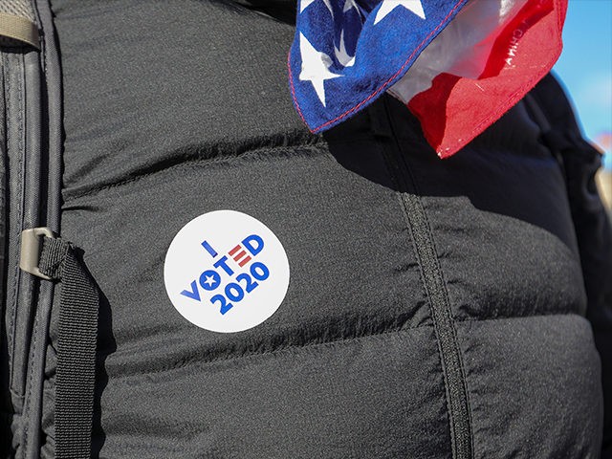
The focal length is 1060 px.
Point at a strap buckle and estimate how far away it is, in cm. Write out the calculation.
Position in the image: (33, 250)
Opposite edges: (31, 273), (35, 228)
Apparent span = sqrt((35 - 31)^2 + (273 - 228)^2) = 45 px
Physical span: about 1.9 cm
Distance = focal length * physical span / apparent span = 1060 * 1.9 / 45 = 44.8 cm
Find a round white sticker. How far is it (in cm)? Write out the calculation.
Position in the image: (226, 272)
Opposite edges: (165, 258), (288, 285)
Apparent span = sqrt((288 - 165)^2 + (285 - 258)^2) = 126 px
Physical span: about 5.3 cm
Distance = focal length * physical span / apparent span = 1060 * 5.3 / 126 = 44.6 cm
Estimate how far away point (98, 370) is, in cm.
44.9
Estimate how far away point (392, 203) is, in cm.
47.3
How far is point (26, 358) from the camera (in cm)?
44.9
